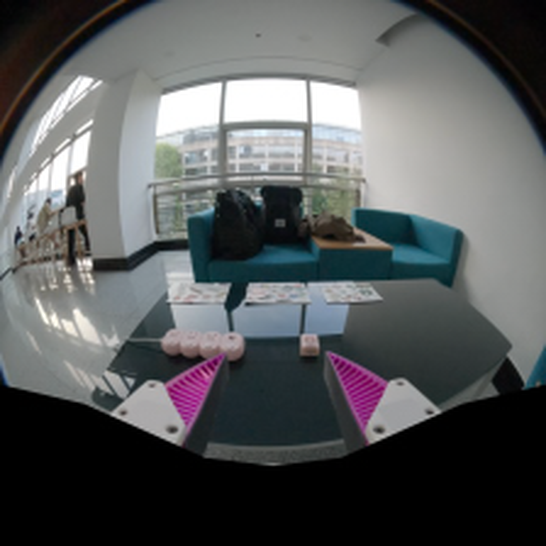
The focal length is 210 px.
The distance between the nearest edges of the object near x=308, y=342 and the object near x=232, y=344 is 11.9 cm.
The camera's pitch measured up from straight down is 67 degrees.
